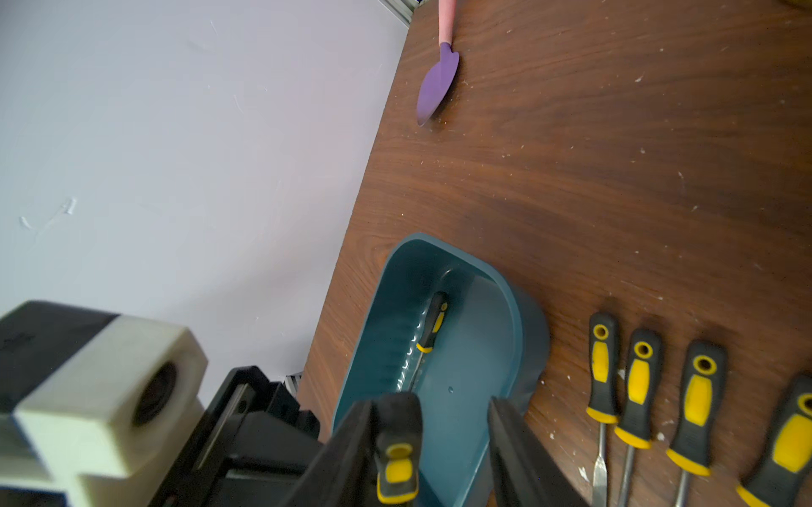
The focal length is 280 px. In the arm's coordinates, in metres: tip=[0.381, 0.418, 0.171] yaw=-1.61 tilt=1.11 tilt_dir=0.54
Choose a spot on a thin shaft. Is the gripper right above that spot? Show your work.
Thin shaft: at (630, 451)
Where the gripper would land: (431, 420)
Error right in the image ≈ 0.013 m
Error up in the image ≈ -0.026 m
Image right, in the arm's axes = (cos(yaw), sin(yaw)) = (cos(-1.61), sin(-1.61)) = (-0.039, -0.999)
Image up, in the arm's axes = (-sin(yaw), cos(yaw)) = (0.999, -0.039)
Move = error right × image right + error up × image up = 0.013 × (-0.039, -0.999) + (-0.026) × (0.999, -0.039) = (-0.026, -0.012) m
Target = tip + move = (0.381, 0.418) + (-0.026, -0.012) = (0.355, 0.406) m
Distance to move = √((-0.026)² + (-0.012)²) = 0.029 m
Lined up (within 0.02 m)? 0.029 ≥ 0.02, so no
